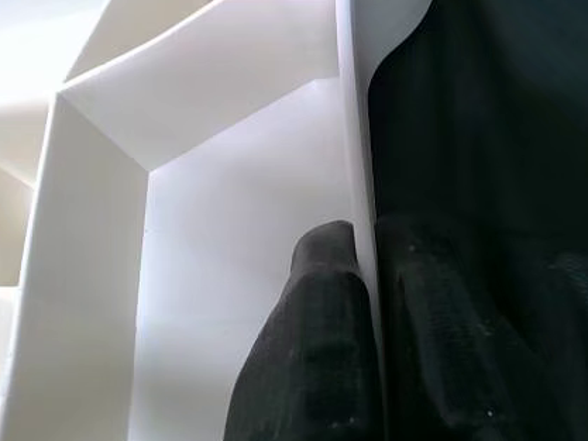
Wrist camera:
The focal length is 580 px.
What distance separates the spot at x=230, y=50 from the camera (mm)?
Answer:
Approx. 133 millimeters.
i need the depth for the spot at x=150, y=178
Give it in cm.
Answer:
Approx. 15.5 centimeters.
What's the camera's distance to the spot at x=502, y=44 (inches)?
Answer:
Approx. 5.4 inches.
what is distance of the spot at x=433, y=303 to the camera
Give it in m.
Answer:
Approx. 0.066 meters.
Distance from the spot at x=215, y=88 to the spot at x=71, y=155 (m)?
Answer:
Approx. 0.037 meters.
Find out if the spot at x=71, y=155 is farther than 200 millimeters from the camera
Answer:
No.
